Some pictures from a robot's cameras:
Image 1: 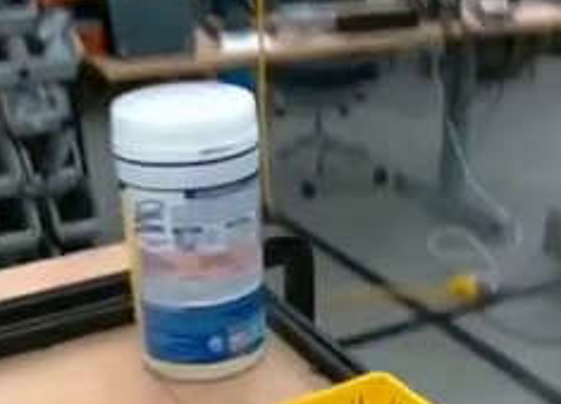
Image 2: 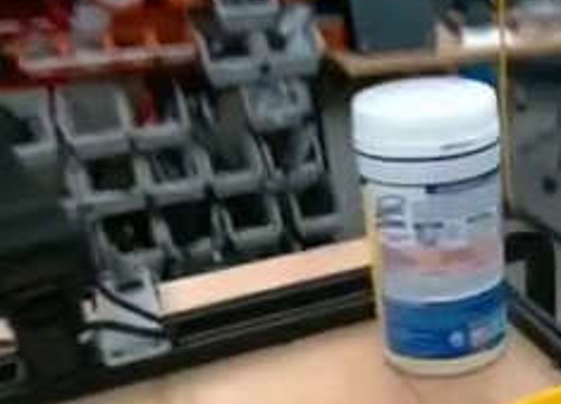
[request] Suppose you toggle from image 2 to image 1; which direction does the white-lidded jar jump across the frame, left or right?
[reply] Left
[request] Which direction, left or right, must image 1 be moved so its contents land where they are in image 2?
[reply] Right
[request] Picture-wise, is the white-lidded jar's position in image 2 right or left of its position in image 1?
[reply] Right
